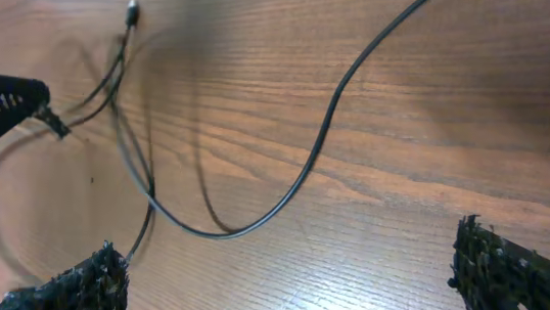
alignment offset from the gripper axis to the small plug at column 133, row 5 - Left 19.0 cm / up 6.0 cm
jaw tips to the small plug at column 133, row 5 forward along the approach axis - 39.3 cm
